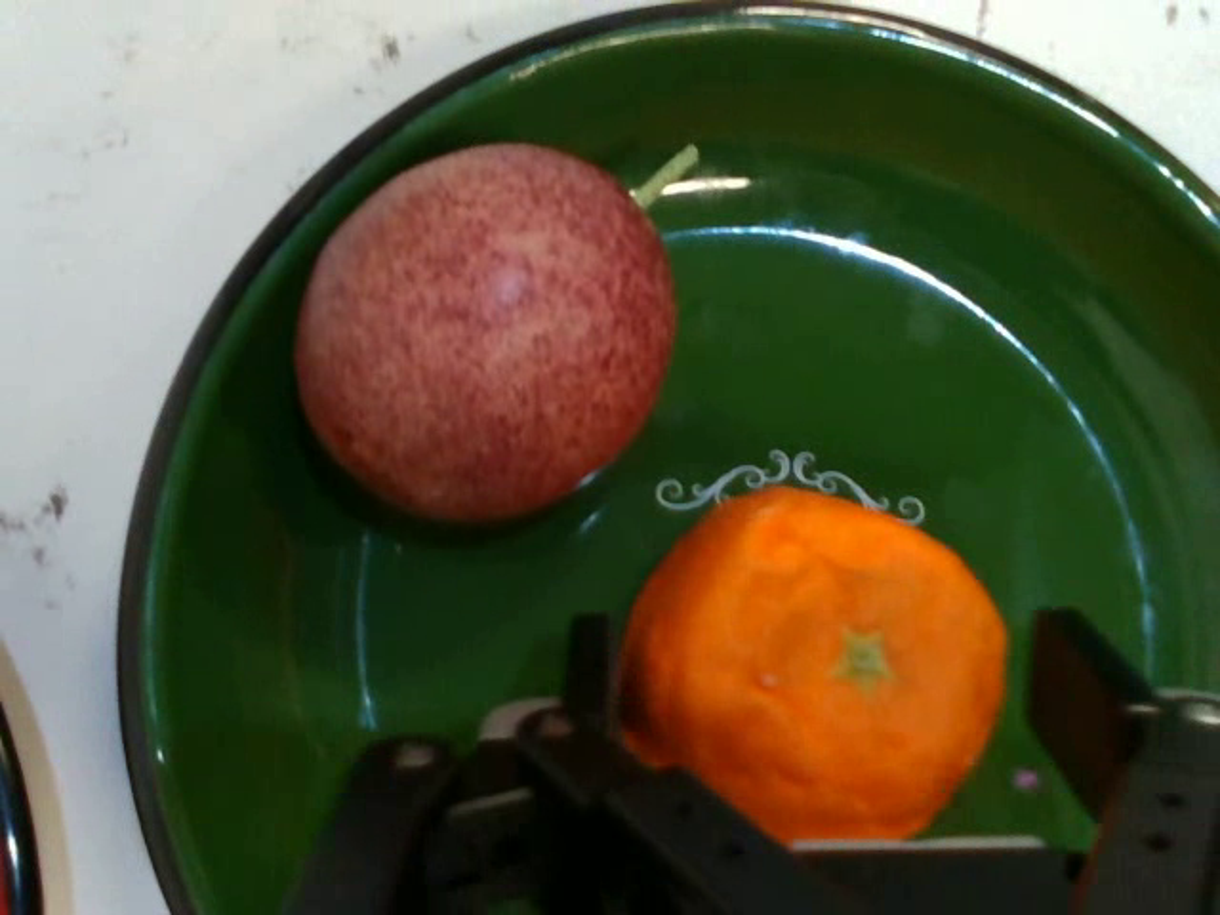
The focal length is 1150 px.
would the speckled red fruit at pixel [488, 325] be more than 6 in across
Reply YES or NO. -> NO.
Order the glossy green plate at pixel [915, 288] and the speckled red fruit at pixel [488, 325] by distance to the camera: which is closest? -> That would be the speckled red fruit.
